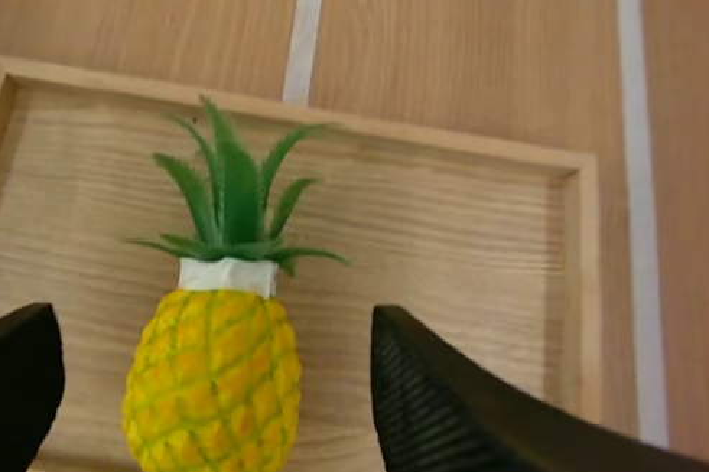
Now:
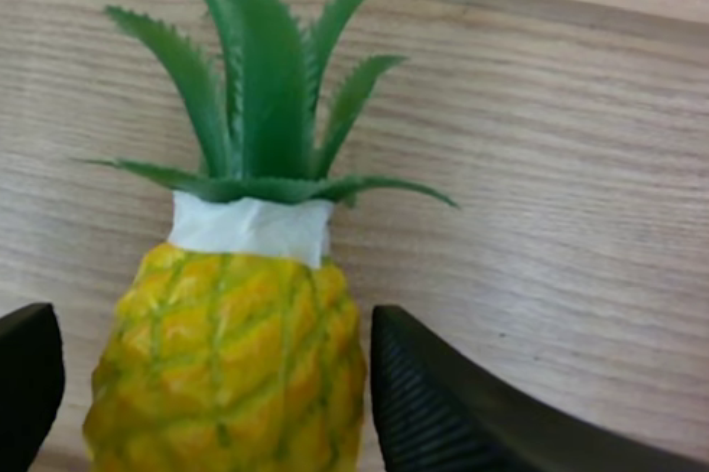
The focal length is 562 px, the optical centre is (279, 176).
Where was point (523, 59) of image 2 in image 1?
[399, 180]
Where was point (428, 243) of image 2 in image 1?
[343, 299]
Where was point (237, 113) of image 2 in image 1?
[220, 210]
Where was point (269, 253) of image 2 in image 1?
[239, 289]
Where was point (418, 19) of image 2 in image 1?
[332, 155]
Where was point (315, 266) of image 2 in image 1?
[266, 298]
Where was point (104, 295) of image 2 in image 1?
[123, 340]
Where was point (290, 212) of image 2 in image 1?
[252, 266]
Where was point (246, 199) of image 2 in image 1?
[225, 259]
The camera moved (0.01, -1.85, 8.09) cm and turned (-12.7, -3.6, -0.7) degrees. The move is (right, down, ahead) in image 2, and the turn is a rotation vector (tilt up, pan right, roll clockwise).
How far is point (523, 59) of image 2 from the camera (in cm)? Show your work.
Match in image 1: (399, 180)
Lens distortion: small
Without the rotation = (399, 180) rotated by (12.7, 3.6, 0.7) degrees = (441, 54)
Shift in x = 441 - 523 = -82 px
Pixels from centre = 441 - 279 = 162 px
Depth = (focal length * move right - pixels from centre * move ahead) / shift = (562 * 0.01 - 162 * 8.09) / (-82) = (5.62 - 1310.58) / (-82) = -1304.96 / (-82) = 15.9 cm
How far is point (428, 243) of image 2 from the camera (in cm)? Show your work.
Match in image 1: (343, 299)
Lens distortion: small
Without the rotation = (343, 299) rotated by (12.7, 3.6, 0.7) degrees = (377, 174)
Shift in y = 174 - 243 = -69 px
Pixels from centre = 174 - 176 = -2 px
Depth = (focal length * move down - pixels from centre * move ahead) / shift = (562 * (-1.85) - (-2) * 8.09) / (-69) = (-1039.7 - (-16.18)) / (-69) = -1023.52 / (-69) = 14.8 cm
